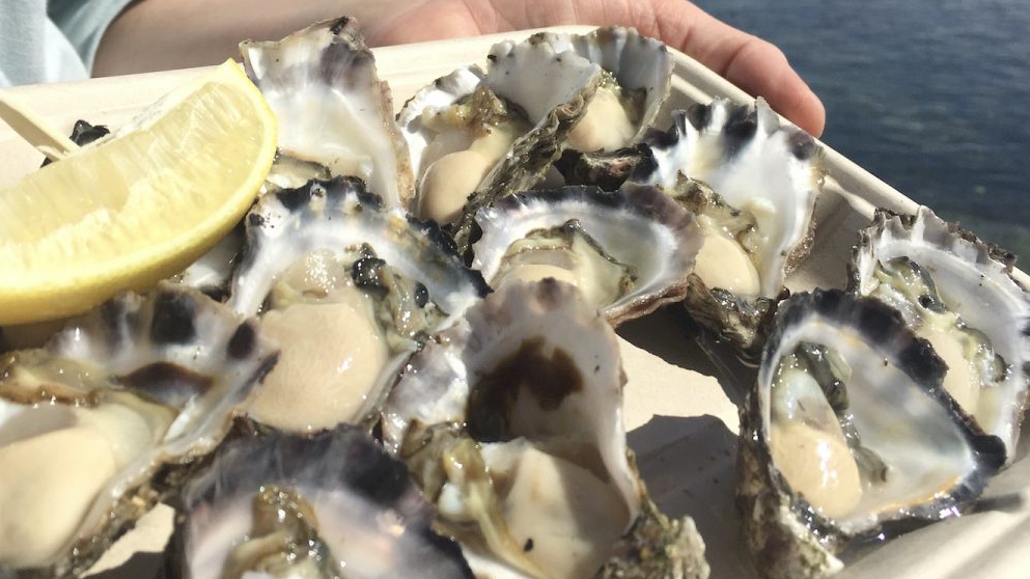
In camera coordinates, the spot at pixel column 140, row 349 has a depth of 29.1 centimeters.
The spot at pixel column 504, row 422 is at a depth of 29.2 centimeters.
Seen from the camera, the oyster at column 341, row 298 lies at a depth of 31.3 centimeters.
The image puts the spot at pixel column 171, row 231 at a depth of 29.9 centimeters.
